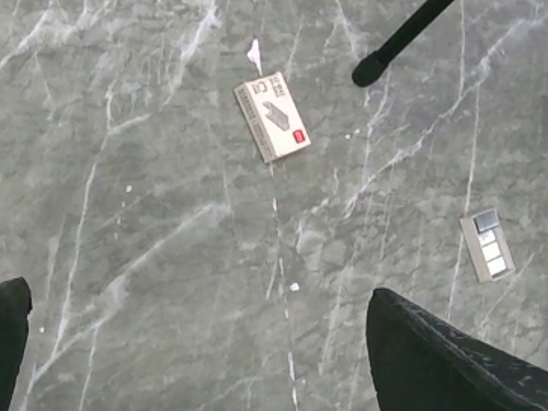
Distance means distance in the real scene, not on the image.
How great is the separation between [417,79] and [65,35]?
0.280 meters

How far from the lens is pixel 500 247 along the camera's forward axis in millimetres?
494

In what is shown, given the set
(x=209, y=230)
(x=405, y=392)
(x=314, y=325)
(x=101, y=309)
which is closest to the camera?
(x=405, y=392)

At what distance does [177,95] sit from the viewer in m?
0.377

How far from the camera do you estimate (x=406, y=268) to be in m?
0.449

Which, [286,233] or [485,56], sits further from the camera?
[485,56]

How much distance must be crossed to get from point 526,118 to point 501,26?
0.286 feet

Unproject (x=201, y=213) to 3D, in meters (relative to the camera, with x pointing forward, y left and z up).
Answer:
(0.370, 0.046, -0.005)

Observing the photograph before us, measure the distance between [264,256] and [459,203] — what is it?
7.43 inches

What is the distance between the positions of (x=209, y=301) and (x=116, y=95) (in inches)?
5.43

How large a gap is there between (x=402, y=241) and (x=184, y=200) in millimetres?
176

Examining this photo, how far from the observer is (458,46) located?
525mm

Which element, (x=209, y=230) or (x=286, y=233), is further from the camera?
(x=286, y=233)

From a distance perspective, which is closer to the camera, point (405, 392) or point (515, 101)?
point (405, 392)

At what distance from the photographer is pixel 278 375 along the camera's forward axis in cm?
37.8

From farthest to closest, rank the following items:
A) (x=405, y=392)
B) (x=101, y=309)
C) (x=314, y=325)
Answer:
(x=314, y=325) > (x=101, y=309) > (x=405, y=392)

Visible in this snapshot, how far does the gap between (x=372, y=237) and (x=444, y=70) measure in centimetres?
17.0

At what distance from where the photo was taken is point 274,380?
0.375 meters

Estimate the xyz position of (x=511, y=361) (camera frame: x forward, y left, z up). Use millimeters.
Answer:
(99, -38, -26)

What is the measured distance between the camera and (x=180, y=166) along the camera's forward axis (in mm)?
369

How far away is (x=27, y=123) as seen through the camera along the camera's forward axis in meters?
0.325

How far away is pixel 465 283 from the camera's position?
478 millimetres

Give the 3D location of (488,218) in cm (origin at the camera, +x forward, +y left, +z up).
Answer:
(49.2, -17.1, -1.1)
